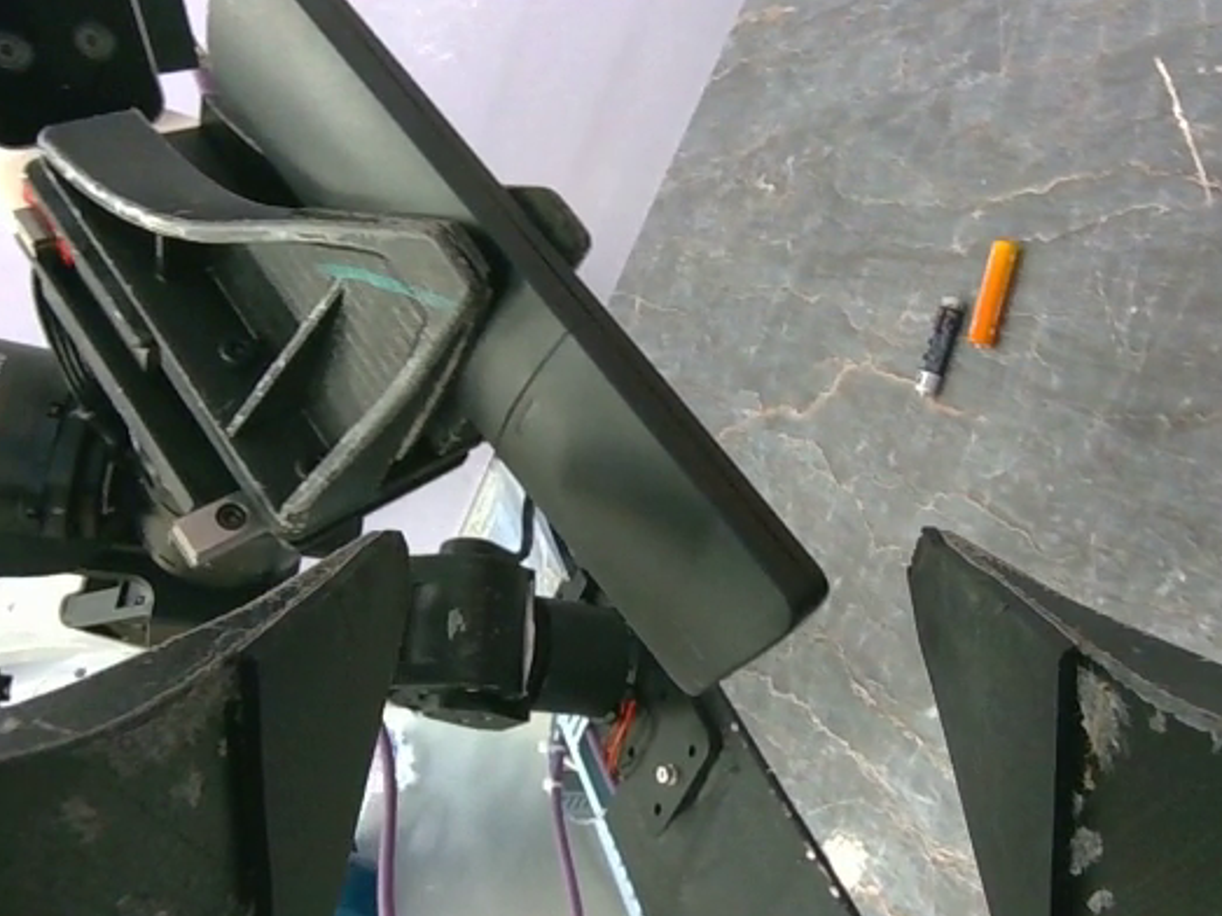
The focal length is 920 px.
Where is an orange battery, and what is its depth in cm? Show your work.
Position in the image: (1008, 251)
Edges: (979, 346), (1007, 240)
Size in the image = √((1007 − 979)² + (346 − 240)²) = 110 px
True size ≈ 4.4 cm
Depth = focal length × true size ÷ size in the image = 920 × 4.4 ÷ 110 = 36.8 cm
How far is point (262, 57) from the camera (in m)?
0.161
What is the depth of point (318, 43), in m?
0.152
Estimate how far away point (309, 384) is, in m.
0.182
